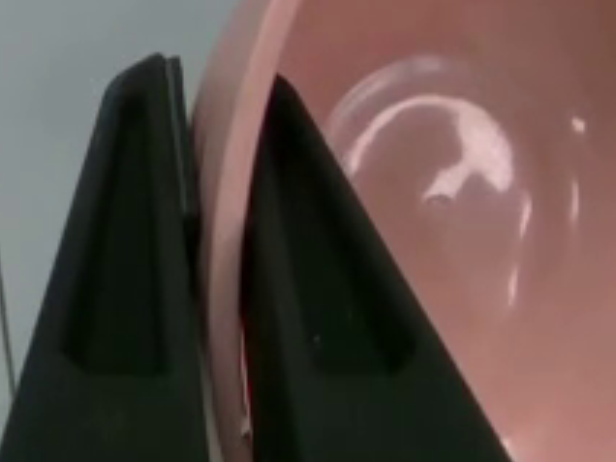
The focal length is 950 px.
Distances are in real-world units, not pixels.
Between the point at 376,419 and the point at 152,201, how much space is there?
0.100 ft

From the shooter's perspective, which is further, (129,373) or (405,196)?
(405,196)

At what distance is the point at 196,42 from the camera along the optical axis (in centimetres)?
39.1

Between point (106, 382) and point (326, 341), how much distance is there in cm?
2.0

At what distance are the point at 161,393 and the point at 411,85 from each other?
0.367 feet

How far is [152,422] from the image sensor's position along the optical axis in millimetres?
71

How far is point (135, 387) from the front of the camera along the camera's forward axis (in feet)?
0.24

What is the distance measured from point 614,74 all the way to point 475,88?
0.078 ft

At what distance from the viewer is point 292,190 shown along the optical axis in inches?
3.82

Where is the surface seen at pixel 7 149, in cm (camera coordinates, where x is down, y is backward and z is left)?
(-3.5, -40.2, 13.2)

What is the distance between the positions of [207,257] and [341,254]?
0.01 metres

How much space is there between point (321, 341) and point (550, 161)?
0.11 m

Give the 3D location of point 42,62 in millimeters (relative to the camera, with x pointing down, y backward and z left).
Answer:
(-69, -377, 109)

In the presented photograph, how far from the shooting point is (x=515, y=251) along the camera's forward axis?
0.613ft

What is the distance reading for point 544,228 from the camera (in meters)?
0.19

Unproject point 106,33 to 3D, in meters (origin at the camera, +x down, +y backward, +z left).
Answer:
(-0.080, -0.375, 0.082)

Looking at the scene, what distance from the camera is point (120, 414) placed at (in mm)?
71

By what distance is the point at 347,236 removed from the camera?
90 mm

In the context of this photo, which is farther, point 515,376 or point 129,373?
point 515,376

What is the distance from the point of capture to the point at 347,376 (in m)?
0.08
